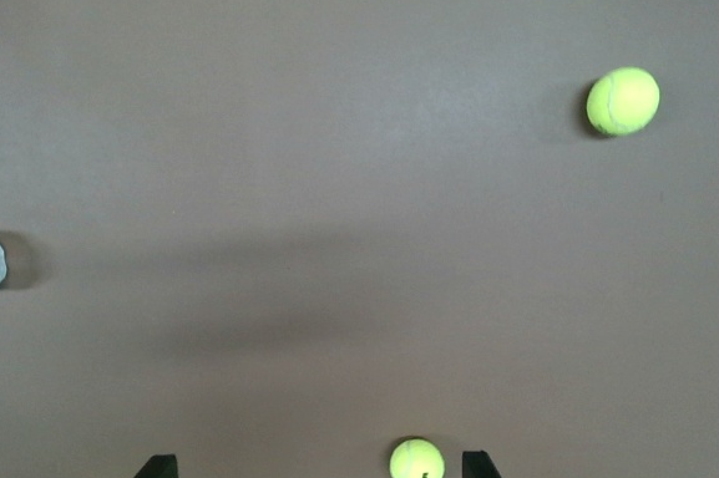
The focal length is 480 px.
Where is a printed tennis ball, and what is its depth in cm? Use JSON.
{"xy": [626, 98], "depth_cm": 47.9}
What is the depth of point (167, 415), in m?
0.653
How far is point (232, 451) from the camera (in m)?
0.662
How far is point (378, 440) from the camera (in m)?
0.649
